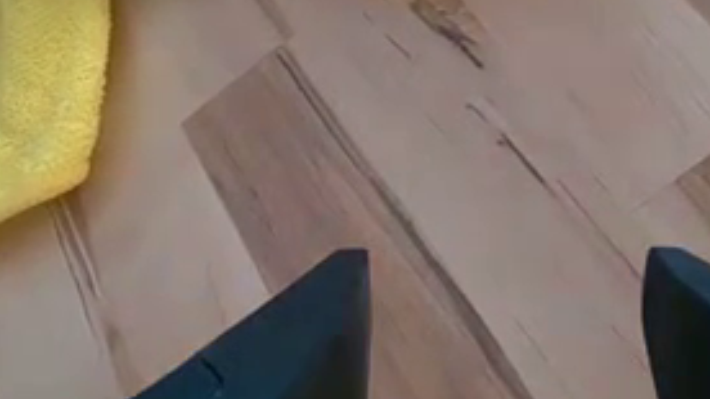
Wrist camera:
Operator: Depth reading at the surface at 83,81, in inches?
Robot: 10.3 inches
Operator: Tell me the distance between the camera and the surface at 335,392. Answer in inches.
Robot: 3.3 inches
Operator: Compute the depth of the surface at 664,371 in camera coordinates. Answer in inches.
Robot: 3.8 inches
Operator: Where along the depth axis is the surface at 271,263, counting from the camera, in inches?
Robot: 9.0 inches
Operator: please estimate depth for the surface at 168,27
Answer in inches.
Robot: 10.4 inches
